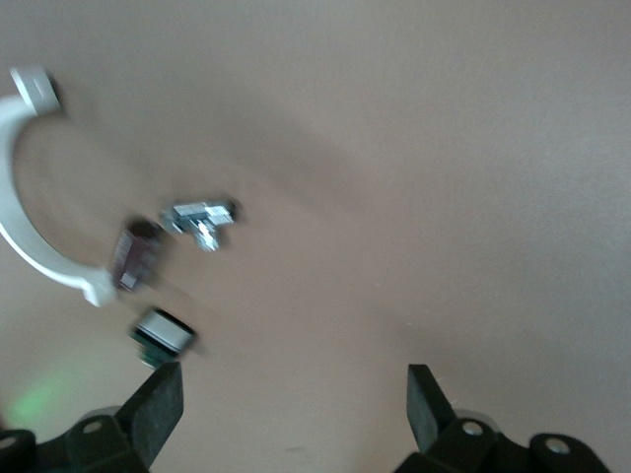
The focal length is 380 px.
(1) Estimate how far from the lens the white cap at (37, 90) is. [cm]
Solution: 29.2 centimetres
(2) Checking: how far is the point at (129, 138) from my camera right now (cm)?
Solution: 30.5 centimetres
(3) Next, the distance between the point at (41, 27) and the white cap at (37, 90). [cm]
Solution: 4.6 centimetres
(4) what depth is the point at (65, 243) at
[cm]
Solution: 36.3 centimetres
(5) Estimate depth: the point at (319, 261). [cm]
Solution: 30.7 centimetres
